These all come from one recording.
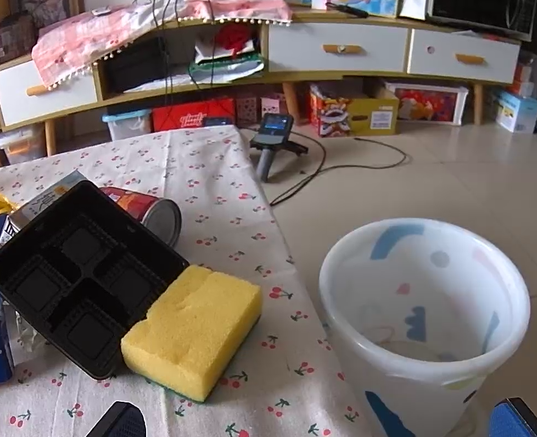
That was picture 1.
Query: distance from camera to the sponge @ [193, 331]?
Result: 241 mm
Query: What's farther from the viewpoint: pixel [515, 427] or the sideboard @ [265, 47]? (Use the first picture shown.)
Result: The sideboard @ [265, 47]
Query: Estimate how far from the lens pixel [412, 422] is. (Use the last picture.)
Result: 303 mm
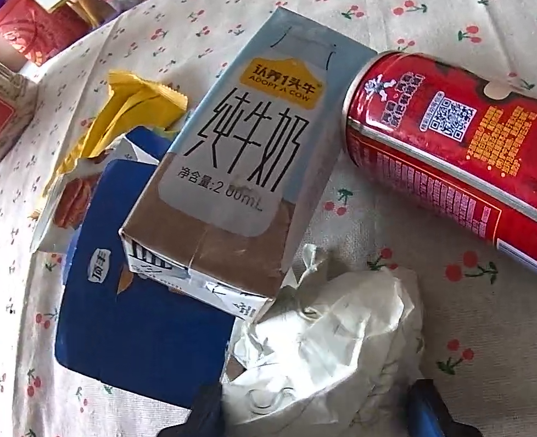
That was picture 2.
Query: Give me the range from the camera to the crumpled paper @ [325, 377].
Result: 90 mm
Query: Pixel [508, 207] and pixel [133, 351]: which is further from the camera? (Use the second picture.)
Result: Pixel [133, 351]
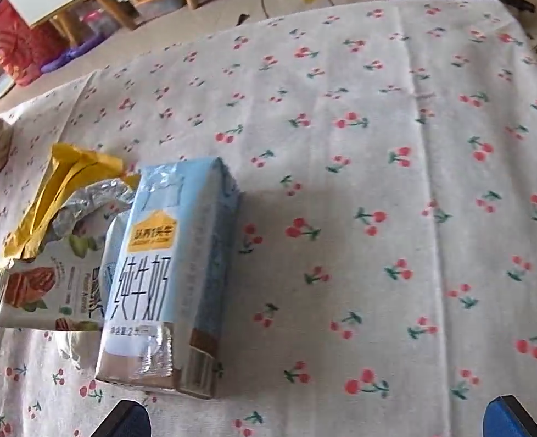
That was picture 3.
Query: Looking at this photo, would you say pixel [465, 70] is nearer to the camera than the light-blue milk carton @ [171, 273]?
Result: No
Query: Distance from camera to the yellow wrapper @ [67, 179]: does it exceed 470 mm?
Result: No
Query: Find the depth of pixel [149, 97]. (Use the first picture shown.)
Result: 1339 mm
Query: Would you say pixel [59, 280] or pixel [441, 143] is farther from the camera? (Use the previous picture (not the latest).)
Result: Pixel [59, 280]
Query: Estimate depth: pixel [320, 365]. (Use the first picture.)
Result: 257 mm
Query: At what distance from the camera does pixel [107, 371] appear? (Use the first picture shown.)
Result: 228 mm
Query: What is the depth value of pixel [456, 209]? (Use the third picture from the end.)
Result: 987 mm
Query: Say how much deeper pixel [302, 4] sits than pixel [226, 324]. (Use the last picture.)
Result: 748 mm
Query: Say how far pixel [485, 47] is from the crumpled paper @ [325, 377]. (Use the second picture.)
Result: 187 mm
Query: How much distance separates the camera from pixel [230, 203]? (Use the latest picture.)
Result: 224 mm
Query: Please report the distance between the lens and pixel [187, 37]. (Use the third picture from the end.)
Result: 1316 mm
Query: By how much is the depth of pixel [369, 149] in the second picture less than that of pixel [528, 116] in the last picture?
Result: 86 mm
